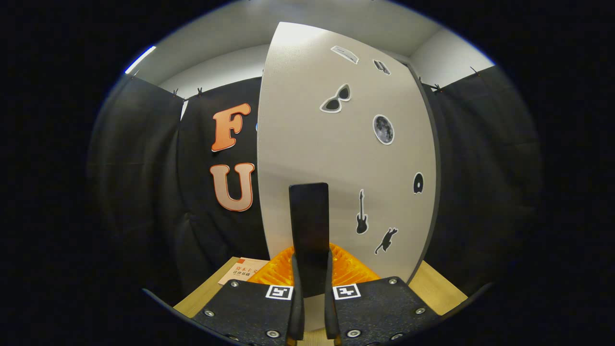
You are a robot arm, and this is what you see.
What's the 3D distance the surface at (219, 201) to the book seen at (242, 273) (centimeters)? ~48.5 cm.
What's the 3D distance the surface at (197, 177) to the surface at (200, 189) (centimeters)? ~9.1 cm.
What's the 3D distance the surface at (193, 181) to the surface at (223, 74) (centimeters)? ~98.5 cm.
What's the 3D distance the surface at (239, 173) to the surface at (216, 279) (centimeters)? ~62.8 cm.
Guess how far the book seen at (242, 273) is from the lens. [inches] ~18.4 in.
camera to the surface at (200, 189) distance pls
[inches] ~30.5 in.
